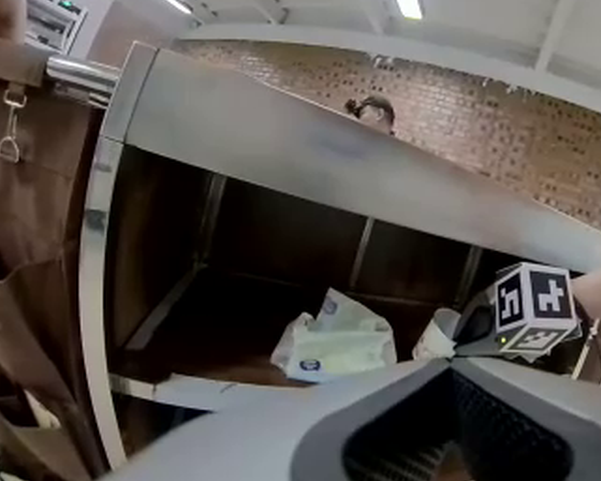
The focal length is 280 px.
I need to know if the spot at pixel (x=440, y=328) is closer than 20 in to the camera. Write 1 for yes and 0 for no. 1
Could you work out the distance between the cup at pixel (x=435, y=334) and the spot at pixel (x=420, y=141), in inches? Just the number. 89.4
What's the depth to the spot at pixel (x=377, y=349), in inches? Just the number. 14.5
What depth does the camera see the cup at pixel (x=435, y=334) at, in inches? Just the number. 14.5
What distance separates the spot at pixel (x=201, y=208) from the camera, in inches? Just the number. 24.9
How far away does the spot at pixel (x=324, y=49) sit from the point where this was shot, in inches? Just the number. 105.3
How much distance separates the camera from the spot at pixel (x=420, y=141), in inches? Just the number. 87.7
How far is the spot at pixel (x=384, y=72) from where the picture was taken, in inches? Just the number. 92.9
